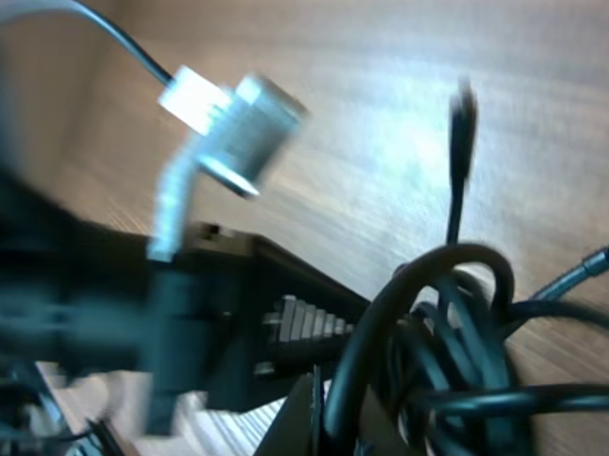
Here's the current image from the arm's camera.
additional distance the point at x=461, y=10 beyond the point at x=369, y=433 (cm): 29.2
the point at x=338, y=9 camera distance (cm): 45.0
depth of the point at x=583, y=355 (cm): 26.6
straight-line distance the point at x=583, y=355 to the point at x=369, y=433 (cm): 25.4
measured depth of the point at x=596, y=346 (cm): 26.2
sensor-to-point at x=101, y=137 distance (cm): 73.5
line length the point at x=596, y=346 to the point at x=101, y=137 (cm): 69.8
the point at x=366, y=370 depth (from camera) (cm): 8.3
